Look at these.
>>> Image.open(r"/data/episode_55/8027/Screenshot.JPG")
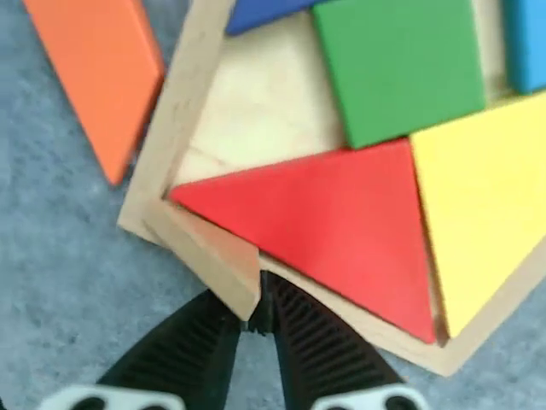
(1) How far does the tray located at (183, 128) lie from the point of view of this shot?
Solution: 104mm
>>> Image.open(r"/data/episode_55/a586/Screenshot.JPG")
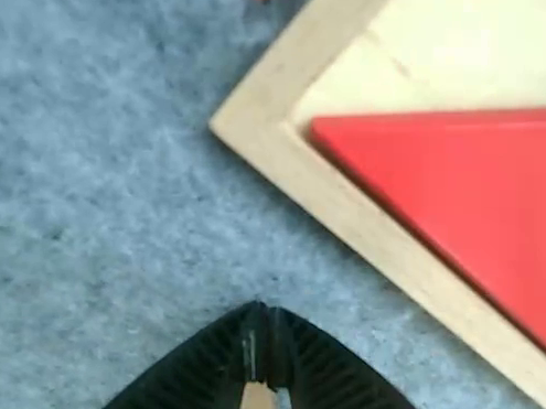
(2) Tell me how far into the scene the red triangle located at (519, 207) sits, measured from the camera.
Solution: 93mm
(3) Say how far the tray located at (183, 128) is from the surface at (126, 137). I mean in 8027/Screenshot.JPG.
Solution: 16mm
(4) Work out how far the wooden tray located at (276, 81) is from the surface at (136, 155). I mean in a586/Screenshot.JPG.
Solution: 34mm
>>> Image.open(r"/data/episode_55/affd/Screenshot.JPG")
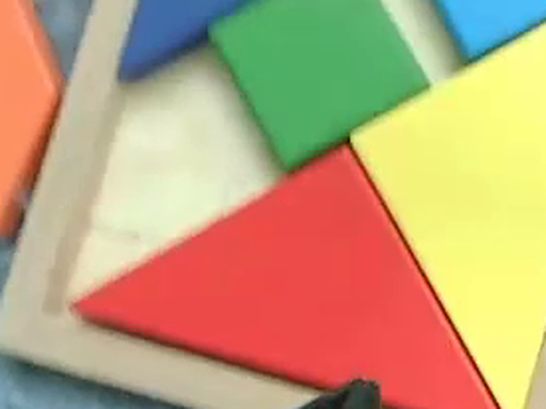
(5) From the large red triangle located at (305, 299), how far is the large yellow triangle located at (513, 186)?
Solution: 48mm
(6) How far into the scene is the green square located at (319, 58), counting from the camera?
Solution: 187mm
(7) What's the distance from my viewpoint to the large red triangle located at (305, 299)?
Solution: 182mm
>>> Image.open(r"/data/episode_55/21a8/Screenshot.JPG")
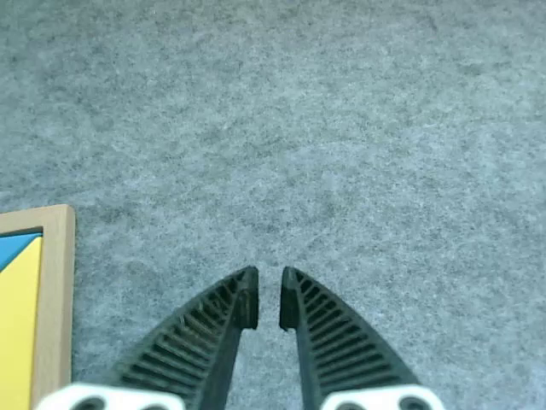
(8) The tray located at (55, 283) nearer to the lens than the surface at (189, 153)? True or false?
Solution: True
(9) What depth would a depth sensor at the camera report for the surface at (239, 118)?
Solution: 206mm
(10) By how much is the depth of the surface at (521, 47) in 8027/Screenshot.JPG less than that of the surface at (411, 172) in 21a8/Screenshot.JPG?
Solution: 100mm
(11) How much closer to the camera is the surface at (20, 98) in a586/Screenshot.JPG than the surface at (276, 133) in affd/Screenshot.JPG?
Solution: 88mm
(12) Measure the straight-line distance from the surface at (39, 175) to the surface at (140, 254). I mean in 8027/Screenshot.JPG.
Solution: 38mm
